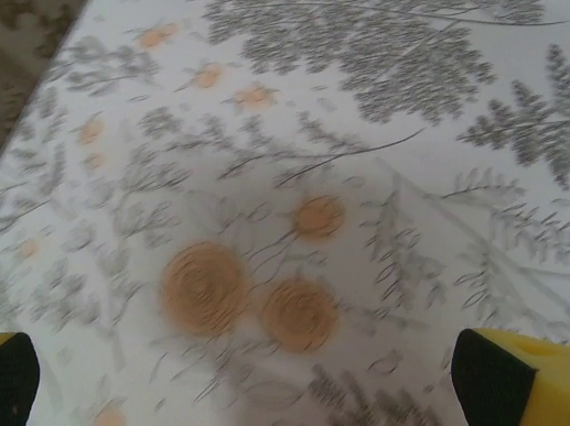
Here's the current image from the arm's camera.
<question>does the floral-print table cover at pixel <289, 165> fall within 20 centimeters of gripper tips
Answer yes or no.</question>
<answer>Yes</answer>
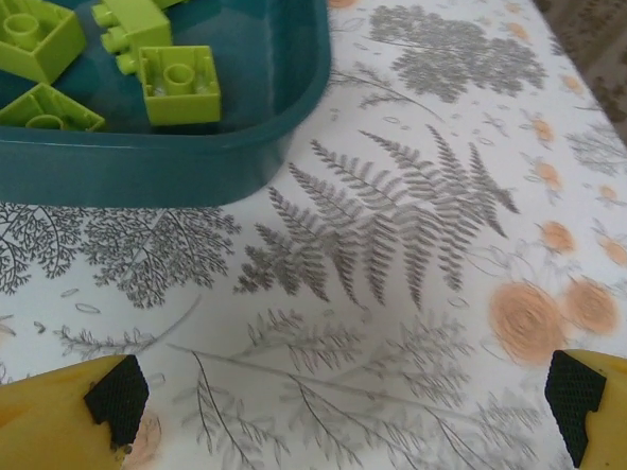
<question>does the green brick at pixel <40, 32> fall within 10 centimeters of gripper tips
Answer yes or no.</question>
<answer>No</answer>
